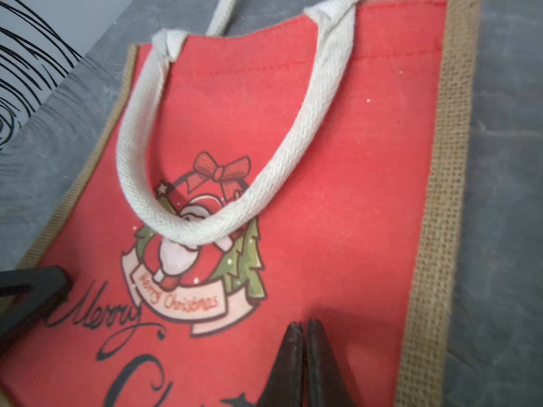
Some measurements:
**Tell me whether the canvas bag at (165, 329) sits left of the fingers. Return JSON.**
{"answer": true}

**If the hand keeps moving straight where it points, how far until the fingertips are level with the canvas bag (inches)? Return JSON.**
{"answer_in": 0.6}

